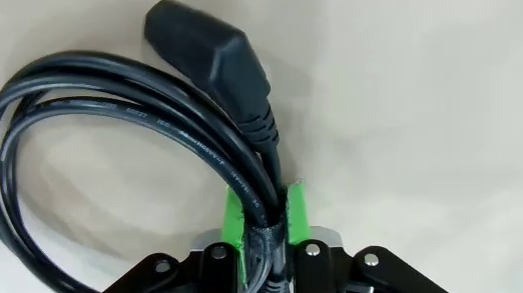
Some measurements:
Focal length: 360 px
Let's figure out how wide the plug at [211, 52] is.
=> 0.7 inches
